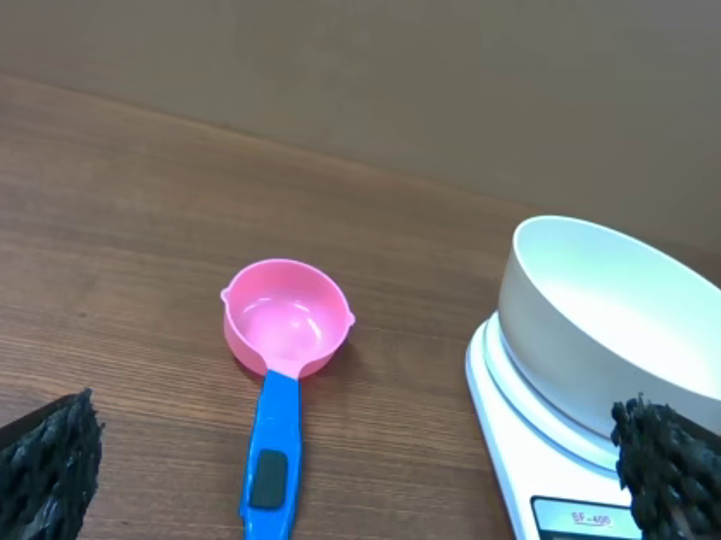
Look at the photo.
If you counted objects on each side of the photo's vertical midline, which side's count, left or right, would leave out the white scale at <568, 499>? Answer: left
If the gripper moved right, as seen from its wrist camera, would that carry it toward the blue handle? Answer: no
